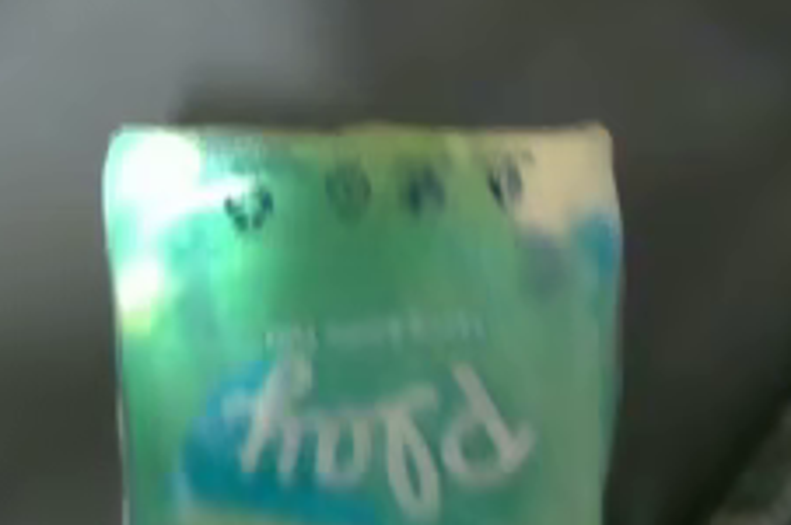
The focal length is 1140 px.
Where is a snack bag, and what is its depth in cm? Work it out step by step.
Location: (362, 274)
Edge pixels: (129, 507), (603, 470)
Size in the image = √((603 − 129)² + (507 − 470)²) = 475 px
Actual size ≈ 4.8 cm
Depth = focal length × actual size / size in the image = 1140 × 4.8 / 475 = 11.5 cm
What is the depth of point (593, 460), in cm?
11.9
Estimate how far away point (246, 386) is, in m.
0.111
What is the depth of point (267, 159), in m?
0.112
